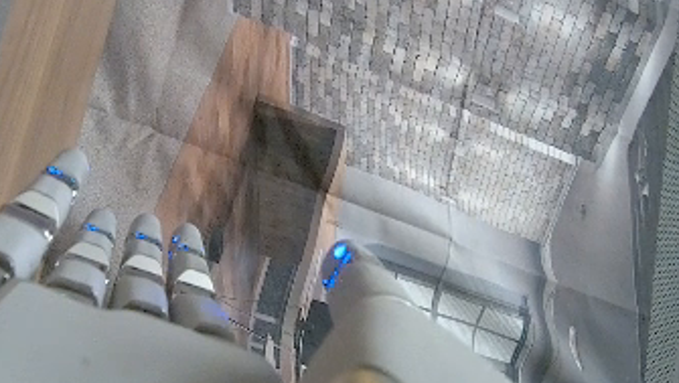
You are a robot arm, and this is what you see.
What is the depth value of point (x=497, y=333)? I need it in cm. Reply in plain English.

About 66.5 centimeters.

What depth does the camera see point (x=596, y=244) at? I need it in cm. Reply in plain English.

Looks like 75.3 centimeters.

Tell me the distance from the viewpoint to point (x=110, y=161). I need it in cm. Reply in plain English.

It's roughly 47.8 centimeters from the lens.

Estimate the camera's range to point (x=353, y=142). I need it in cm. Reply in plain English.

It's roughly 60.0 centimeters from the lens.

